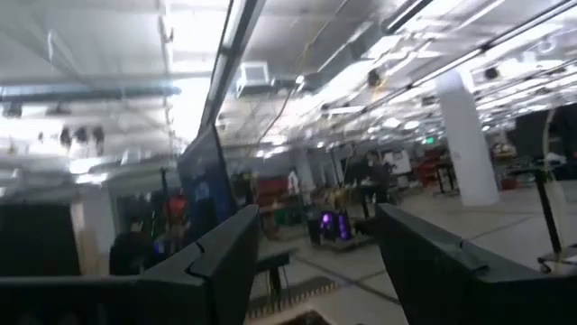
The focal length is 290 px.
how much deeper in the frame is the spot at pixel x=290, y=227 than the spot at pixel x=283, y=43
6.0 ft
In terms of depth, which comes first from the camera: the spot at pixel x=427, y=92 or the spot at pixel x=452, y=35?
The spot at pixel x=452, y=35
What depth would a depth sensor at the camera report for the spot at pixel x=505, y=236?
12.2 ft
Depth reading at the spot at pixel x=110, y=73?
12.7 ft
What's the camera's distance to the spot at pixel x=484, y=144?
16.5 ft
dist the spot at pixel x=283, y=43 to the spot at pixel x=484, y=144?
12.6 ft
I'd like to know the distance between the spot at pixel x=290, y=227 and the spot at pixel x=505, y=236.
11.6 ft
